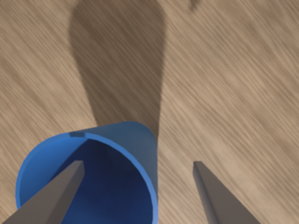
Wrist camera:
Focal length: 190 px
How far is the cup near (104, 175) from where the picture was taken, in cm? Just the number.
20.4
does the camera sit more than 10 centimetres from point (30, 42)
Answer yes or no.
Yes
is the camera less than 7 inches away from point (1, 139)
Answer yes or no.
No
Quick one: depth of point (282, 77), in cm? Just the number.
19.1
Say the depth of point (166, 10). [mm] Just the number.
200
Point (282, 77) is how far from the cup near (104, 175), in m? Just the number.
0.209
